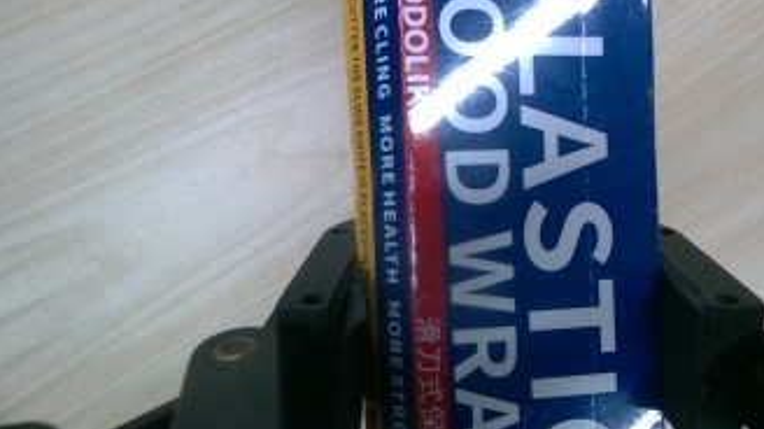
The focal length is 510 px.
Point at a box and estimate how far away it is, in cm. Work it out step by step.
Position in the image: (501, 120)
Edges: (359, 227), (654, 217)
Apparent size = √((654 − 359)² + (227 − 217)²) = 295 px
Physical size ≈ 4.7 cm
Distance = focal length × physical size ÷ apparent size = 510 × 4.7 ÷ 295 = 8.1 cm
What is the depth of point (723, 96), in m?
0.199
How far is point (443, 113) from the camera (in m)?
0.078
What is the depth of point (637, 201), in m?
0.081
